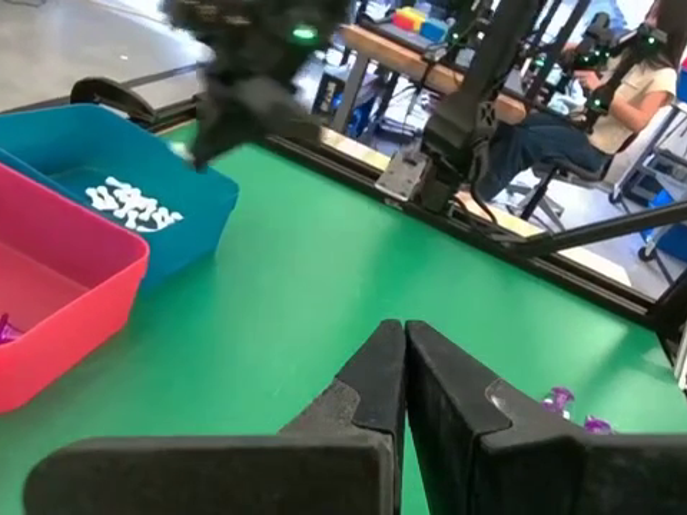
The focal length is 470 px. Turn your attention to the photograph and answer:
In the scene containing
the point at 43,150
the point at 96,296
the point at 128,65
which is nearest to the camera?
the point at 96,296

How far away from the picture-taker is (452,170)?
2.133 ft

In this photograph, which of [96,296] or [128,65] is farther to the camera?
[128,65]

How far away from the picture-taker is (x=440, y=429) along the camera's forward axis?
0.243 ft

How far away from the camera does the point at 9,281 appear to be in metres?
0.36

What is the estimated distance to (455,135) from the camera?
0.60 meters

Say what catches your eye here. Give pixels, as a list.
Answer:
- person (619, 102)

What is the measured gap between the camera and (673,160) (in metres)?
4.34

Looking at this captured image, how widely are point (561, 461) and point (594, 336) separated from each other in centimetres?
66.5

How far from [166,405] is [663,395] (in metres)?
0.57

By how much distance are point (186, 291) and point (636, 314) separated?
651mm

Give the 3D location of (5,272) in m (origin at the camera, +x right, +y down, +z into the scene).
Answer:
(-0.260, 0.012, 0.362)

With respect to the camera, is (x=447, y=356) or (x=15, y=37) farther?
(x=15, y=37)

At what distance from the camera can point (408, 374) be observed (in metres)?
0.09

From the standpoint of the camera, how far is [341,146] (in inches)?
32.23

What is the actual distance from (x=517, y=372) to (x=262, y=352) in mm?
275

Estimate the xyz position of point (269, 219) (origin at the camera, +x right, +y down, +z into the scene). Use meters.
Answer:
(-0.089, -0.046, 0.565)

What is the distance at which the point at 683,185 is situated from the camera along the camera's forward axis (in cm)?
434.3
